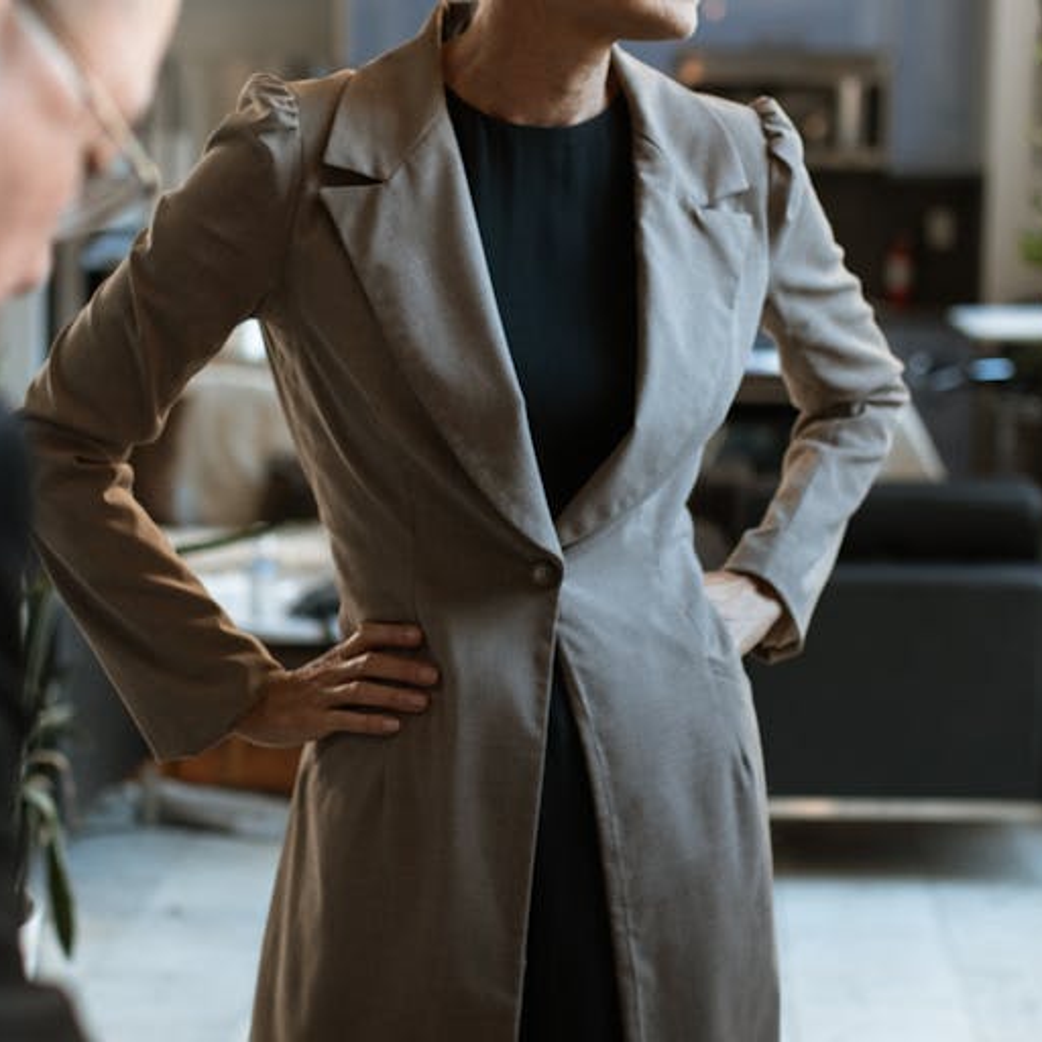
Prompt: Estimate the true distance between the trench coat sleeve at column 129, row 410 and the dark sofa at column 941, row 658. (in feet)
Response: 7.6

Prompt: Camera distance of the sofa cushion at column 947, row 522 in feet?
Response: 16.2

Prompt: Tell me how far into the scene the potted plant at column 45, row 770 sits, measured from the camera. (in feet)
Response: 13.3

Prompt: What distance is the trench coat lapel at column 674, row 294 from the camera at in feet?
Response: 9.2

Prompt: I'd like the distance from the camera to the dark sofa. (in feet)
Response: 16.2

